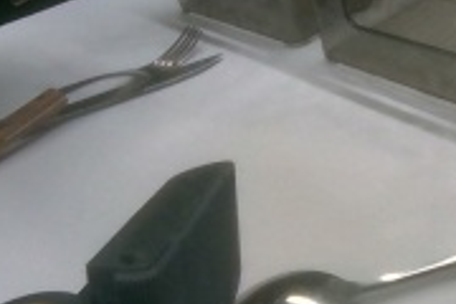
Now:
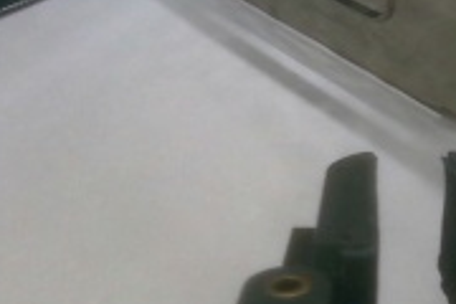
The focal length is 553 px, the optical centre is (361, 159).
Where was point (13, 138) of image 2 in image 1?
[193, 156]
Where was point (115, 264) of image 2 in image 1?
[284, 222]
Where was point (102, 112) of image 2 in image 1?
[255, 138]
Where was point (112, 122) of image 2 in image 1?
[264, 143]
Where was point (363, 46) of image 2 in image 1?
[445, 82]
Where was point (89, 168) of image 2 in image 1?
[253, 170]
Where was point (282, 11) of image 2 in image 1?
[380, 68]
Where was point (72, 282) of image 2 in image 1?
[256, 233]
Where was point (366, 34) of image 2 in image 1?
[447, 71]
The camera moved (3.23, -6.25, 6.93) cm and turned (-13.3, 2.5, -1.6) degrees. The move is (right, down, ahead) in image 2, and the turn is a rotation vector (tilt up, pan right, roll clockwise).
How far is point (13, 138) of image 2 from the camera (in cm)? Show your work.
Match in image 1: (193, 156)
Lens distortion: small
Without the rotation = (193, 156) rotated by (13.3, -2.5, 1.6) degrees = (163, 19)
Disparity in x = 163 - 13 = 150 px
Pixels from centre = 163 - 361 = -198 px
Depth = (focal length * move right - pixels from centre * move ahead) / disparity = (553 * 3.23 - (-198) * 6.93) / 150 = (1786.19 - (-1372.14)) / 150 = 3158.33 / 150 = 21.1 cm
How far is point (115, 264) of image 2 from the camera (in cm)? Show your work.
Match in image 1: (284, 222)
Lens distortion: small
Without the rotation = (284, 222) rotated by (13.3, -2.5, 1.6) degrees = (259, 90)
Disparity in y = 90 - 264 = -174 px
Pixels from centre = 90 - 159 = -69 px
Depth = (focal length * move down - pixels from centre * move ahead) / disparity = (553 * (-6.25) - (-69) * 6.93) / (-174) = (-3456.25 - (-478.17)) / (-174) = -2978.08 / (-174) = 17.1 cm
